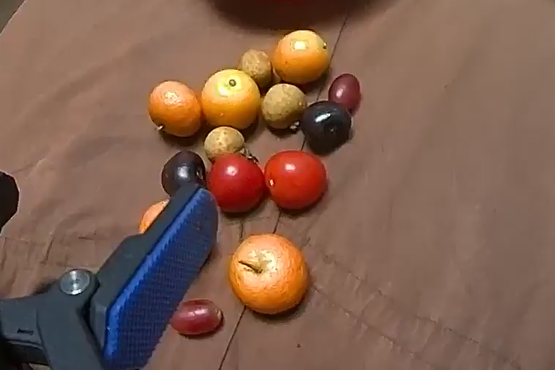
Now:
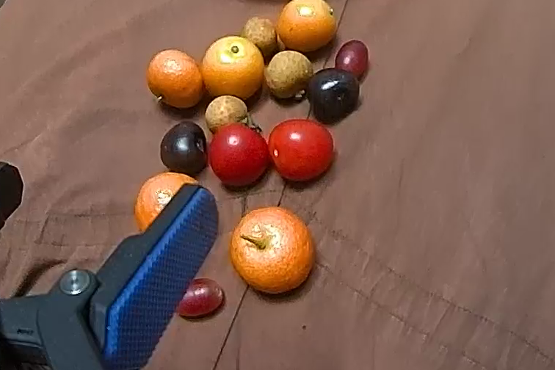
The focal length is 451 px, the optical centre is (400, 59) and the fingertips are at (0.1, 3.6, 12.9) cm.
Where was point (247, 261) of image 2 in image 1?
[245, 283]
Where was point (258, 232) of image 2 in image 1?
[255, 257]
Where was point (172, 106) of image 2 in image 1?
[172, 134]
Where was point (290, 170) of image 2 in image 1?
[285, 199]
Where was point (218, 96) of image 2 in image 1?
[216, 127]
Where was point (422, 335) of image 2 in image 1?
[410, 354]
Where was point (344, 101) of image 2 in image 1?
[337, 133]
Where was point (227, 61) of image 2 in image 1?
[225, 94]
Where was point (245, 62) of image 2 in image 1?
[242, 95]
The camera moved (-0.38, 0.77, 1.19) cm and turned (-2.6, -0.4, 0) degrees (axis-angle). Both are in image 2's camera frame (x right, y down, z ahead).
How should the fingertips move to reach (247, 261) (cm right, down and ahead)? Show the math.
Match in image 1: (245, 283)
Lens distortion: too large to triangulate
Depth ≈ 17.0 cm
Right of the camera ≈ -6.5 cm
Down from the camera ≈ 8.6 cm
From the fingertips = (right, down, depth) - fingertips = (-6.5, 8.6, 17.0) - (0.1, 3.6, 12.9) = (-6.6, 5.0, 4.1) cm
If I closed now, would that point be between the fingertips? no
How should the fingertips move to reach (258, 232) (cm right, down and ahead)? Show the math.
Match in image 1: (255, 257)
Lens distortion: too large to triangulate
Depth ≈ 17.7 cm
Right of the camera ≈ -6.1 cm
Down from the camera ≈ 7.4 cm
From the fingertips = (right, down, depth) - fingertips = (-6.1, 7.4, 17.7) - (0.1, 3.6, 12.9) = (-6.2, 3.8, 4.8) cm
If I closed now, would that point be between the fingertips? no
